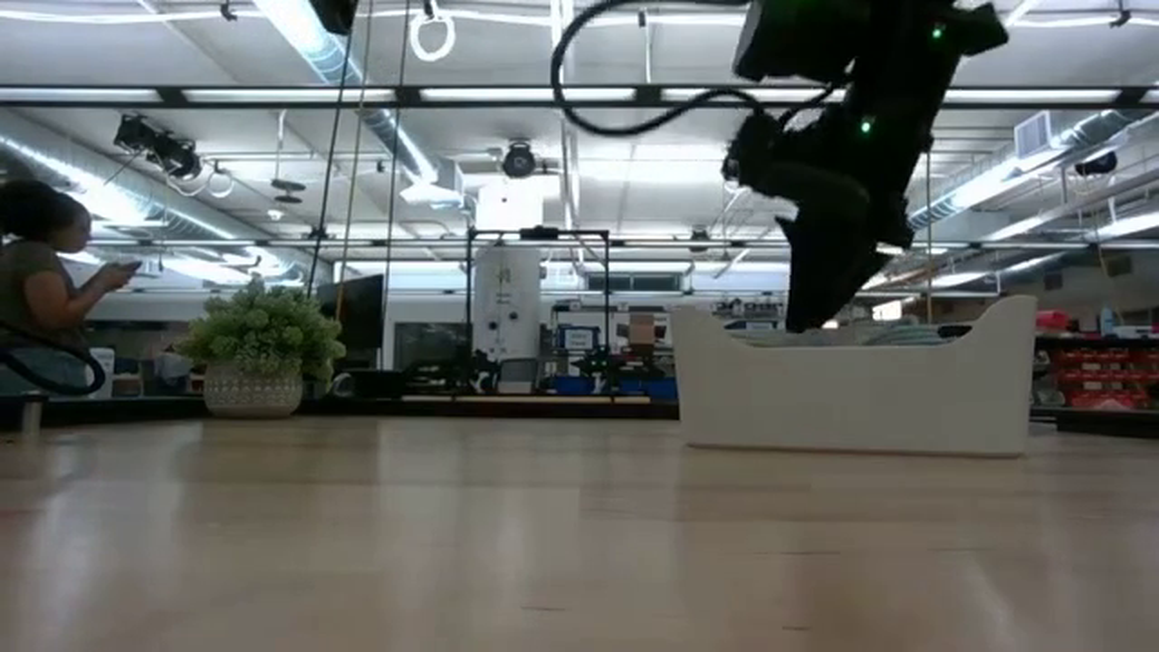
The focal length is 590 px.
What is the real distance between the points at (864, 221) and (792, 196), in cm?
4.2
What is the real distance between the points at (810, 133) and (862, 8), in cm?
7.4
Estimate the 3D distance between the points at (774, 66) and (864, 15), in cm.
5.4
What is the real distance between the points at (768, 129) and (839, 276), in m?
0.105
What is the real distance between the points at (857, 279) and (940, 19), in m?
0.160
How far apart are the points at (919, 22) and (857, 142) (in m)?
0.071
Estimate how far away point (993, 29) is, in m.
0.349
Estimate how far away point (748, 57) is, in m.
0.368
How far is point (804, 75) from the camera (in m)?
0.370
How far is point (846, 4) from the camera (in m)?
0.340
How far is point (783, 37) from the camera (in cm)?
34.9
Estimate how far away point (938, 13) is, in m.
0.340
